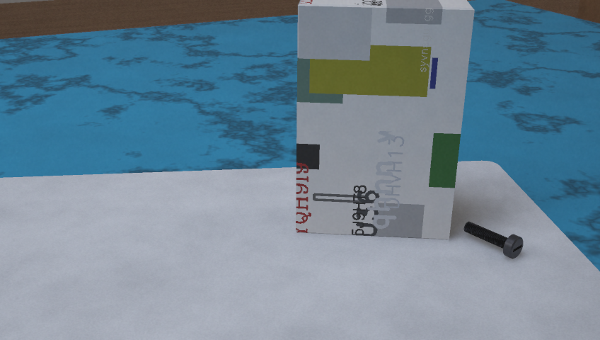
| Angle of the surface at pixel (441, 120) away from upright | 0 degrees |
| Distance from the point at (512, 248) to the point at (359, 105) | 10 cm |
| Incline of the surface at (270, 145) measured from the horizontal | 0 degrees |
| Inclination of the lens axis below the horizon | 24 degrees |
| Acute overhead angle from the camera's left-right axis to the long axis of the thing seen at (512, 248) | 48 degrees |
